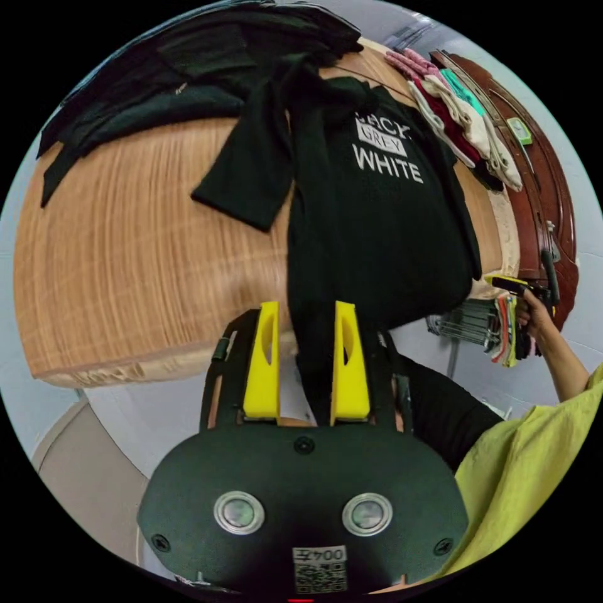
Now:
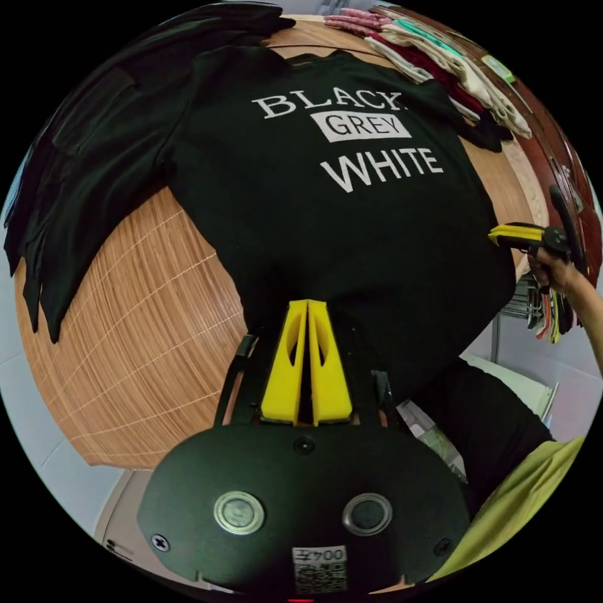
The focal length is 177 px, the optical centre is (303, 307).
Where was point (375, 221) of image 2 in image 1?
[371, 188]
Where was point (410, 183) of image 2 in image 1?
[397, 180]
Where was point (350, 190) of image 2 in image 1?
[362, 168]
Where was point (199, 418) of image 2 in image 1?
[206, 281]
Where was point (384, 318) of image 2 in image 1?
[367, 245]
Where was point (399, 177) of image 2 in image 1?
[391, 174]
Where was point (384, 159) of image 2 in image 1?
[384, 161]
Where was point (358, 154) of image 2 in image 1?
[370, 151]
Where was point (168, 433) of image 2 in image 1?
[159, 301]
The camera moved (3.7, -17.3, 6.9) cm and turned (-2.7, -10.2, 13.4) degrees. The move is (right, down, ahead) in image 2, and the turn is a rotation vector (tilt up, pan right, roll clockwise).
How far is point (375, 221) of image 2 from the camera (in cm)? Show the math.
In image 1: (371, 188)
Lens distortion: too large to triangulate
Depth ≈ 18.3 cm
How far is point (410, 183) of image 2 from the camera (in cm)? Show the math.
In image 1: (397, 180)
Lens distortion: too large to triangulate
Depth ≈ 18.2 cm
